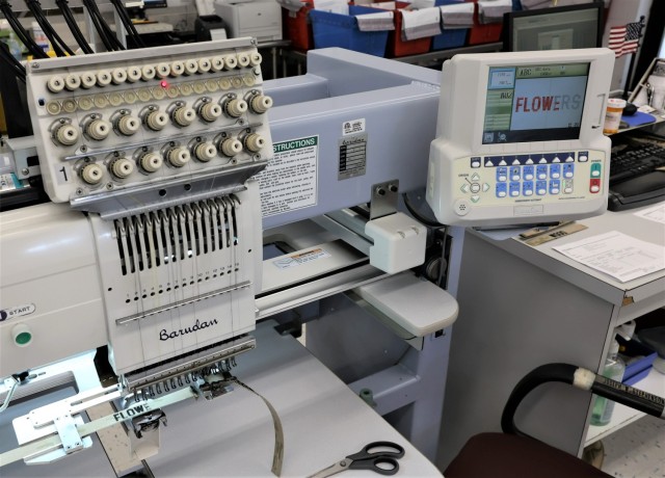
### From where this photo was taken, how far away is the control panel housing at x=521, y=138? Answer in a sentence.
The control panel housing at x=521, y=138 is at a depth of 179cm.

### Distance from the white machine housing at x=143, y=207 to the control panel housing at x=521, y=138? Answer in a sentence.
The direct distance between the control panel housing at x=521, y=138 and the white machine housing at x=143, y=207 works out to 70cm.

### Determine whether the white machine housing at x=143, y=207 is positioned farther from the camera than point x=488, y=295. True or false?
False

